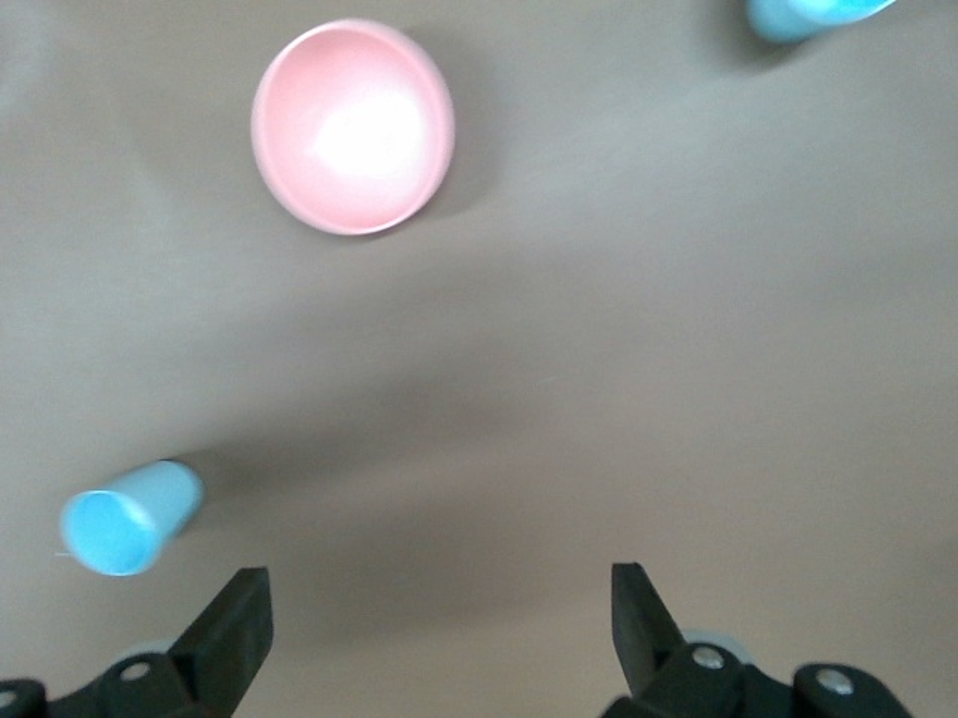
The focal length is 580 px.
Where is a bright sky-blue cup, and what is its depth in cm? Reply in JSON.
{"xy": [117, 524], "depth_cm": 49.6}
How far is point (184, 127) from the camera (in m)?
0.459
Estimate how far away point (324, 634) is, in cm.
57.6
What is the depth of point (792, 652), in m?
0.522
